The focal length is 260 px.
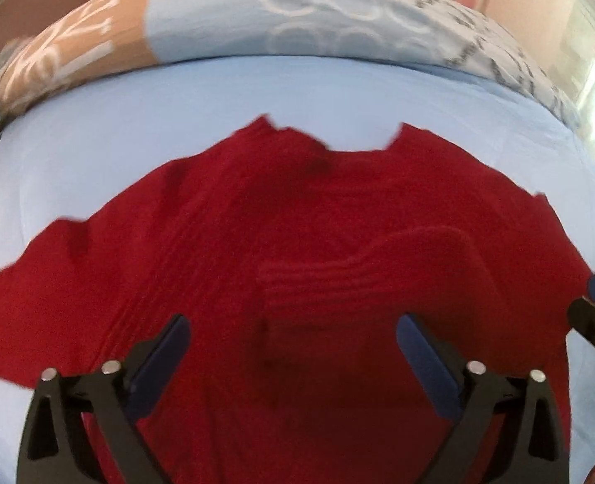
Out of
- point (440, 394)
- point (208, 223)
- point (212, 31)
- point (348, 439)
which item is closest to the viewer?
point (440, 394)

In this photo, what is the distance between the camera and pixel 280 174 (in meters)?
0.19

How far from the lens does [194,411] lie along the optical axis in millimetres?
120

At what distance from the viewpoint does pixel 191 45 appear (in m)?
0.29

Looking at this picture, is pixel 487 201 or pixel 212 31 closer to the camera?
pixel 487 201

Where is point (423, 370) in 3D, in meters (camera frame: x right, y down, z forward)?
(0.051, 0.051, 0.085)

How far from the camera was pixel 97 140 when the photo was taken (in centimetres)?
23.5

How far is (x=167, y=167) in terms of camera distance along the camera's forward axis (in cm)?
20.1

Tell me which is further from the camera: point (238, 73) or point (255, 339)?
point (238, 73)

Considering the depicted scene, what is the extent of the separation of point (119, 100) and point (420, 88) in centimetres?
46.5

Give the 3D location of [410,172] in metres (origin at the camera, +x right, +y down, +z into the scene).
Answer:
(0.100, -0.061, 0.207)

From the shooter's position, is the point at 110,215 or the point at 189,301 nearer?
the point at 189,301

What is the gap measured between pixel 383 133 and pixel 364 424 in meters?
0.27

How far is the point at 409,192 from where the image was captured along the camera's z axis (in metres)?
0.20

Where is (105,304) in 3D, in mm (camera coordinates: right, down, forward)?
(-138, 46, 143)

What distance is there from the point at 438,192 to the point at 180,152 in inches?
9.62

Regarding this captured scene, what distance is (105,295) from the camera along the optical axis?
146mm

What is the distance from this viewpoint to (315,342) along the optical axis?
143 millimetres

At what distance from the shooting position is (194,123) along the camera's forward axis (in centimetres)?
24.3

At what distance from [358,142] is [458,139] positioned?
0.497 ft

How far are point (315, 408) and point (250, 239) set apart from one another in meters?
0.12

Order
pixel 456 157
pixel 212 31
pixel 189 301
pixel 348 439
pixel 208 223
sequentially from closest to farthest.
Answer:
pixel 348 439 < pixel 189 301 < pixel 208 223 < pixel 456 157 < pixel 212 31

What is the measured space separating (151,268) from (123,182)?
0.361 ft
